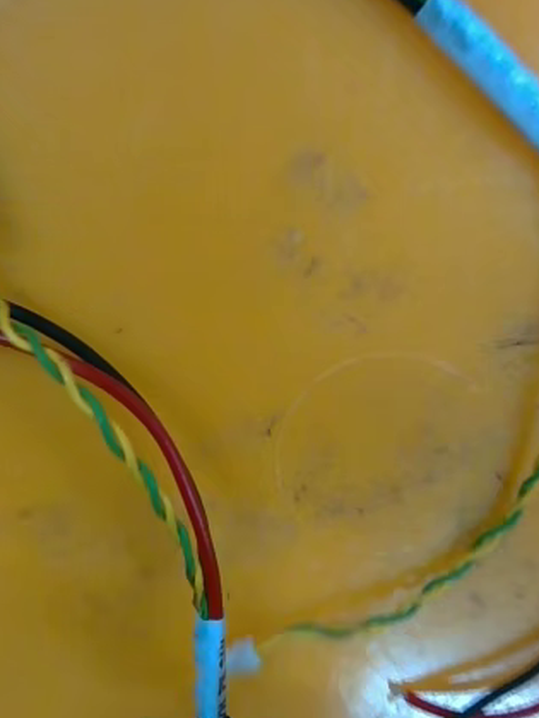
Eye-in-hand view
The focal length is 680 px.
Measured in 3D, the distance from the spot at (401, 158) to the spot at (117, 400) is 4.9 centimetres.
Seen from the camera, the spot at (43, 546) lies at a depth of 9.9 centimetres.
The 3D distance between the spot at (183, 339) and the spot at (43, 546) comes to 3.9 centimetres.
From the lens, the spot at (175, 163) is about 8.7 centimetres away.
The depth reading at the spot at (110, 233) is 8.8 centimetres.
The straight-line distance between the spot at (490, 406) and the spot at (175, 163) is 5.5 centimetres.
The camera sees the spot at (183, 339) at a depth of 9.3 centimetres.
